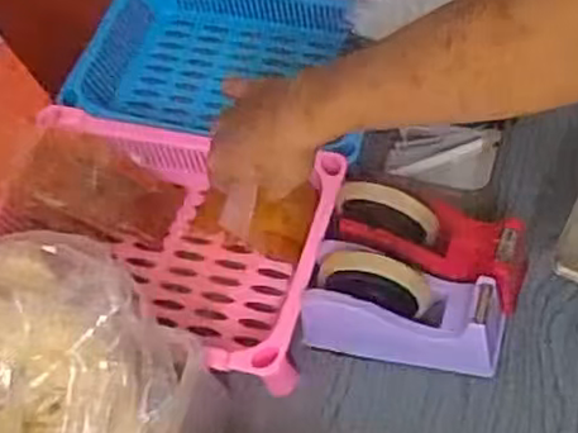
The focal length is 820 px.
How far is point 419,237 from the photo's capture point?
66.3cm

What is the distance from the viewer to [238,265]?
74.4cm

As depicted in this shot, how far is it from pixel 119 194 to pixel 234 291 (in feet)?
0.486

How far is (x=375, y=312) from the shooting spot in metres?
0.642

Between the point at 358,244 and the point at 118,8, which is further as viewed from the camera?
the point at 118,8

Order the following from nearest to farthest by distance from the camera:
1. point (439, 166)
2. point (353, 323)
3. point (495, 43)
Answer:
1. point (495, 43)
2. point (353, 323)
3. point (439, 166)

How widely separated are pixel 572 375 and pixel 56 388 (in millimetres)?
393

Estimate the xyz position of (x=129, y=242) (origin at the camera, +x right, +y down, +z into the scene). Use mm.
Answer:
(-143, 23, 770)

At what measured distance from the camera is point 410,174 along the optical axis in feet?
2.395

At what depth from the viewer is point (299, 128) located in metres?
0.568

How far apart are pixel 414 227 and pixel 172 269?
0.228 metres

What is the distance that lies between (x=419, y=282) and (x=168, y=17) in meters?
0.428

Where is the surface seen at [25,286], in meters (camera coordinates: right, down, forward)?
(-0.182, 0.048, 0.605)

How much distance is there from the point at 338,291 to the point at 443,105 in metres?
0.188

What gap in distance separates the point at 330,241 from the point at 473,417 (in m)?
0.181

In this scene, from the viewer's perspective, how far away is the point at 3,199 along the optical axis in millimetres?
761

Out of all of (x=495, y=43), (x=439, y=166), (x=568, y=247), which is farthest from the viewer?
(x=439, y=166)

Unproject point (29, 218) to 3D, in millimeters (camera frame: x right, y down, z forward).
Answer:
(-228, 1, 764)

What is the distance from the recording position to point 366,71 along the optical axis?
20.84 inches

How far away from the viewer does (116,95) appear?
2.810 feet

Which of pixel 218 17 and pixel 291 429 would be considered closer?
pixel 291 429

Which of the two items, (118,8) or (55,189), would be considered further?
(118,8)

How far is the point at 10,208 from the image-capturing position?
2.492 feet
